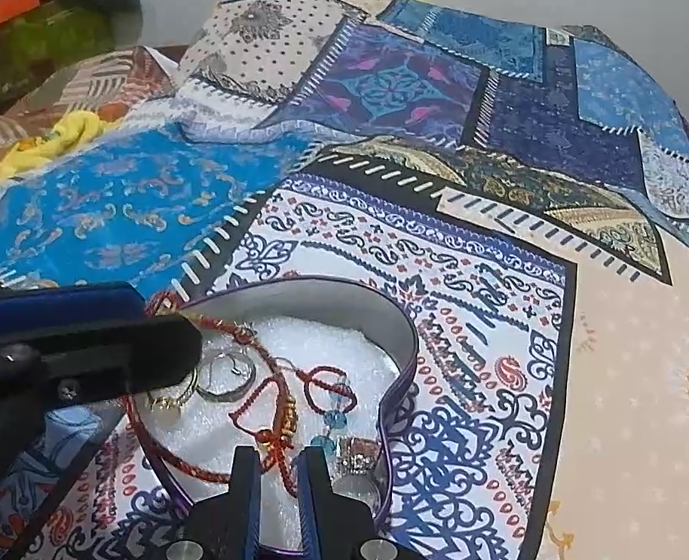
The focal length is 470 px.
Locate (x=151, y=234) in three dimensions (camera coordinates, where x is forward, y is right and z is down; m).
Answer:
(0.258, -0.112, -0.029)

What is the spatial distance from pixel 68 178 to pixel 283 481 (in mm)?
271

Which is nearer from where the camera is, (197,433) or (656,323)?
(197,433)

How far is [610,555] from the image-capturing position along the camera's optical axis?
0.430 feet

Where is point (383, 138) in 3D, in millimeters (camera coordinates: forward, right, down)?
(387, 36, -121)

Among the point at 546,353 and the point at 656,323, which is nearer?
the point at 546,353

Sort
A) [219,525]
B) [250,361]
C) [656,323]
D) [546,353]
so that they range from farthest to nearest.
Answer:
[656,323] → [546,353] → [250,361] → [219,525]

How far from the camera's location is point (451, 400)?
177mm

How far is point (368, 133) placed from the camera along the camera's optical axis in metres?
0.42

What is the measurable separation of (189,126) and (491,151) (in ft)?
0.96

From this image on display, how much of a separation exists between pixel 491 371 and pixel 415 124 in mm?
330

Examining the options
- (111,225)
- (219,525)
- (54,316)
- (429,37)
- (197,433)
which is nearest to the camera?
(219,525)

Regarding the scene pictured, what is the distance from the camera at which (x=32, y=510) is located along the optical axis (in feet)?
0.44

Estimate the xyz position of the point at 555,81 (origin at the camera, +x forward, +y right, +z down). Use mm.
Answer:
(572, 306, -288)

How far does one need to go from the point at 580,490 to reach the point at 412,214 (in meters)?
0.16

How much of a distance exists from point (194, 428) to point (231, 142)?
337 mm

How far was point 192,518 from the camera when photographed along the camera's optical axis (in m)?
0.08

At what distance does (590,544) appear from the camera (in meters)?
0.14

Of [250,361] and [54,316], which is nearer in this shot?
[54,316]

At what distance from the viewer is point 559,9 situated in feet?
3.58

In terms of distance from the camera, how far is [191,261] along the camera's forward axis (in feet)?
0.72

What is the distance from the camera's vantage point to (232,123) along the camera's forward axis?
17.95 inches

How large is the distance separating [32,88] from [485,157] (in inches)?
50.87
